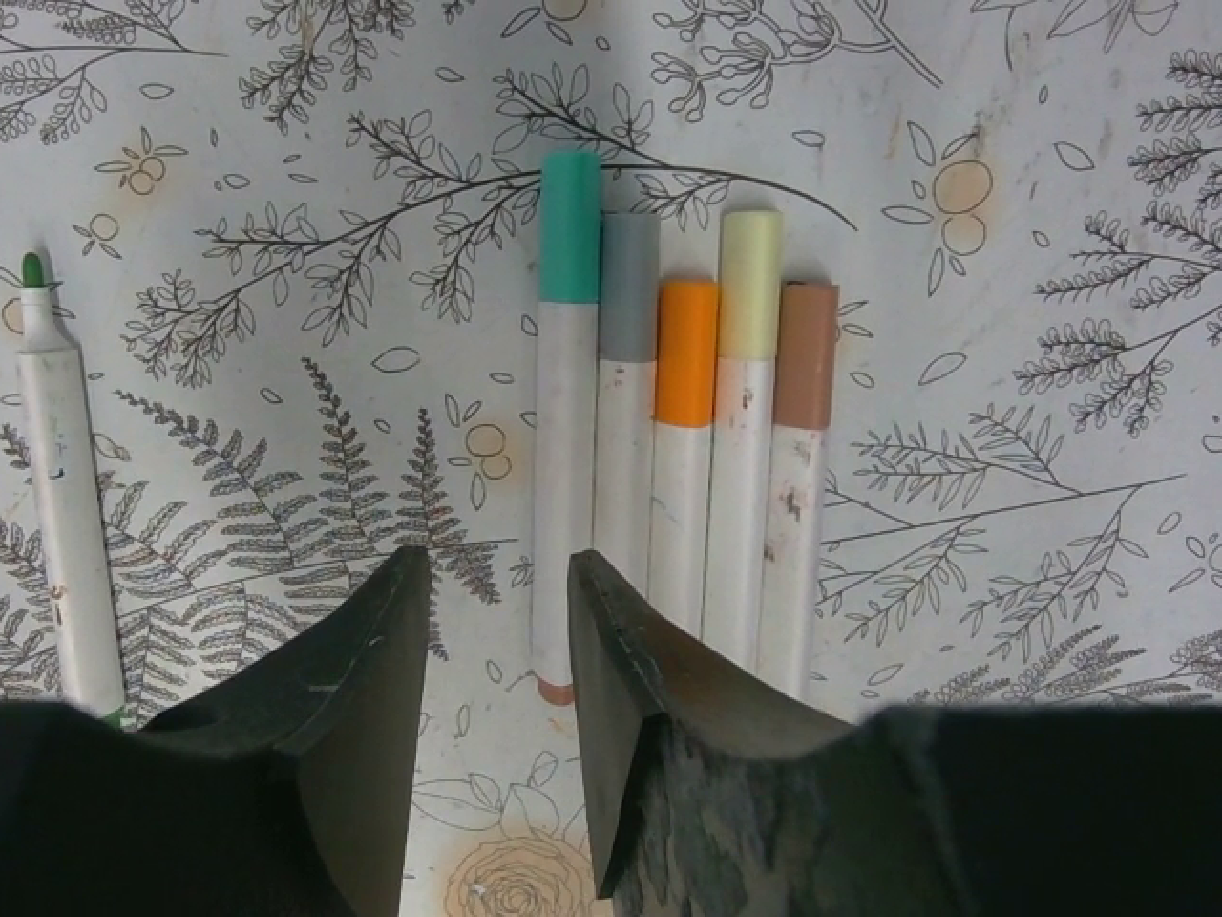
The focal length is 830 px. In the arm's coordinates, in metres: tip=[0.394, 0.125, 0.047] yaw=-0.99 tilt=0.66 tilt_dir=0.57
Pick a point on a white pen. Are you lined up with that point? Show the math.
White pen: pixel (46, 358)
Going straight down, the gripper lands at: (499, 506)
Offset right in the picture ≈ -0.095 m
Offset up in the picture ≈ 0.037 m
Picture right, in the arm's axes = (cos(yaw), sin(yaw)) = (cos(-0.99), sin(-0.99)) = (0.549, -0.836)
Picture up, in the arm's axes = (-sin(yaw), cos(yaw)) = (0.836, 0.549)
Move = offset right * picture right + offset up * picture up = -0.095 * (0.549, -0.836) + 0.037 * (0.836, 0.549) = (-0.021, 0.100) m
Goal = tip + move = (0.394, 0.125) + (-0.021, 0.100) = (0.373, 0.225) m
Distance to move = sqrt((-0.021)^2 + 0.100^2) = 0.102 m
Lined up (within 0.02 m)? 0.102 >= 0.02, so no
